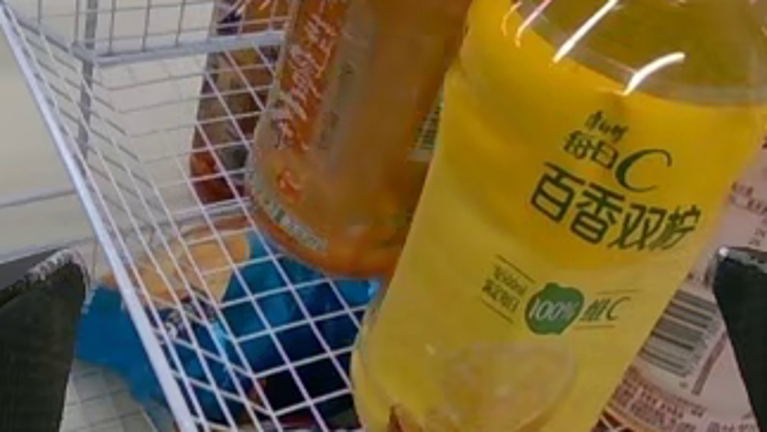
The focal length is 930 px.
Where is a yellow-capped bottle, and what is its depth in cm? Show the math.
Pixel: (611, 81)
Edge pixels: (445, 105), (724, 198)
Span in pixels = √((724 − 445)² + (198 − 105)²) = 294 px
Real span ≈ 5.3 cm
Distance from the camera = focal length × real span / span in pixels = 930 × 5.3 / 294 = 16.8 cm
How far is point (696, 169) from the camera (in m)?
0.157
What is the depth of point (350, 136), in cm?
23.5
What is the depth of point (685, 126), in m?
0.152
